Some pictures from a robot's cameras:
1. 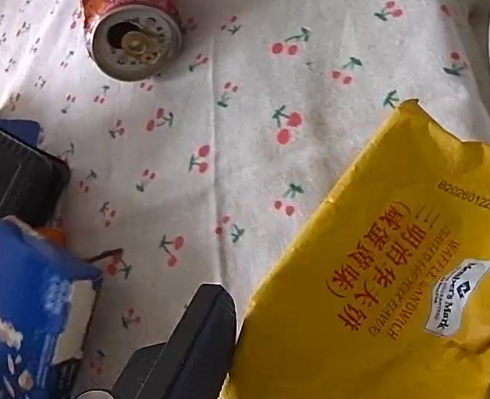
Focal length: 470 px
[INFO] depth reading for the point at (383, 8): 23 cm
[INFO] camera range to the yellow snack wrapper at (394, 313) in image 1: 12 cm
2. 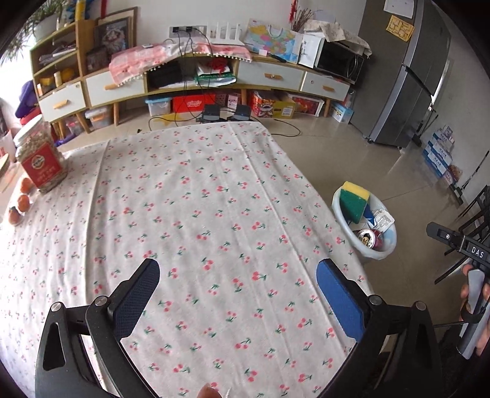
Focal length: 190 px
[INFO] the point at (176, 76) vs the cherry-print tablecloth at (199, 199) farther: The point at (176, 76)
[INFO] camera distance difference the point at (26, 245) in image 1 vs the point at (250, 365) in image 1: 13 cm
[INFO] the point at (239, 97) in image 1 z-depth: 25 cm
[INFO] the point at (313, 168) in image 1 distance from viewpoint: 22 cm
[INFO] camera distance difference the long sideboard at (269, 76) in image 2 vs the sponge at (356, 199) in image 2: 69 cm
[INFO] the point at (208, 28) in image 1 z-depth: 28 cm
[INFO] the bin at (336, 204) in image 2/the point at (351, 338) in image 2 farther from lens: The bin at (336, 204) in image 2
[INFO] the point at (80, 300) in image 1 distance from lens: 25 cm
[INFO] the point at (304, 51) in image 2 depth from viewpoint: 97 cm
